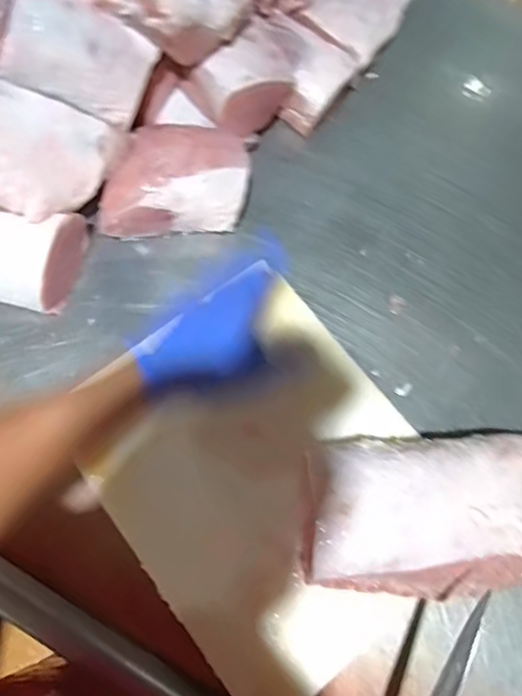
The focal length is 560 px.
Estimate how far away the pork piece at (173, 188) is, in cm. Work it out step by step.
Edge pixels: (104, 185), (249, 185)
True size ~ 17.5 cm
Size in the image = 249 - 104 = 145 px
Distance from the camera = focal length * true size / size in the image = 560 * 17.5 / 145 = 67.6 cm
